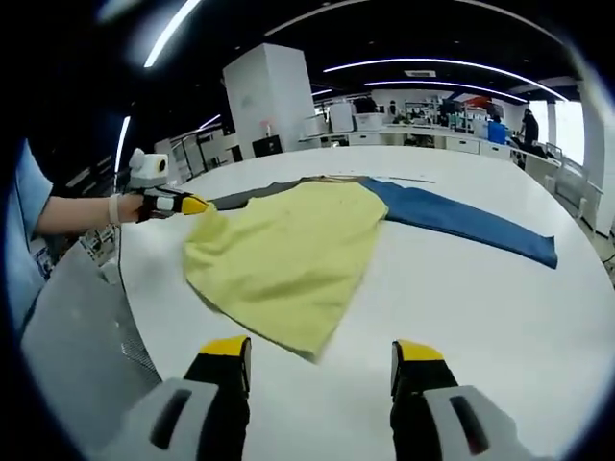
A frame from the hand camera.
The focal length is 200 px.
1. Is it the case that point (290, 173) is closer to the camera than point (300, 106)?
yes
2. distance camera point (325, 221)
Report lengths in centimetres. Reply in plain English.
By my estimate, point (325, 221) is 29.6 centimetres from the camera.
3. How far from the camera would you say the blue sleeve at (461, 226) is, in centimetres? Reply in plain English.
The blue sleeve at (461, 226) sits 24.3 centimetres from the camera.
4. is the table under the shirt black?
No, it's white.
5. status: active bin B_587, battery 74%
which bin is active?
The active bin is B_587.
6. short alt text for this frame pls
Shirt laid out on a white table
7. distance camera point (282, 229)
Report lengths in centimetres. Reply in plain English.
The estimated depth of point (282, 229) from the camera is 30.0 centimetres.
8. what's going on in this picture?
A yellow shirt with a blue sleeve and a dark sleeve lies on a white table in a lab-like room, with gripper fingers in the foreground and someone's arm with a yellow-tipped gripper touching the shirt at the left.
